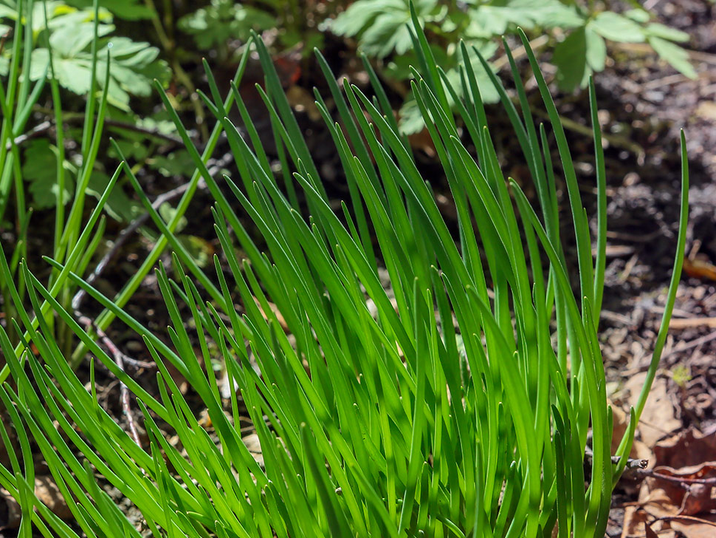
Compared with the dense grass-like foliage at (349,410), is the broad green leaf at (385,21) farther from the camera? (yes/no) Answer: Yes
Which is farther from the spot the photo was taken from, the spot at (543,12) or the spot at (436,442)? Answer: The spot at (543,12)
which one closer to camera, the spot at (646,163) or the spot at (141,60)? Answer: The spot at (141,60)
